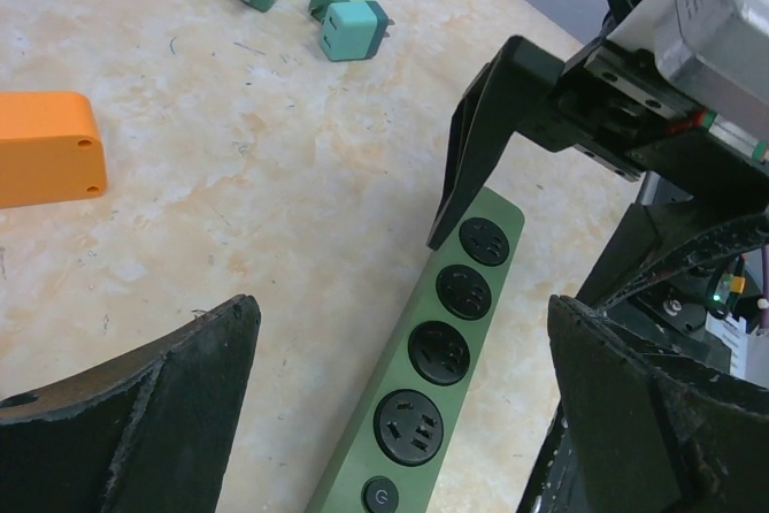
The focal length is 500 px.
Q: If each object's y is its pixel distance from the top edge of the image, which is nearer zero, the green power strip or the plug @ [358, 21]?
A: the plug
Q: First claim: the plug is not nearer the camera than the green power strip. Second claim: the green power strip is not nearer the camera than the plug. Which is accurate, the first claim or the second claim?
A: the first claim
Q: Judging sizes from this photo as if everything were the same distance away, would you overestimate or underestimate the size of the green power strip relative to the plug?
A: overestimate
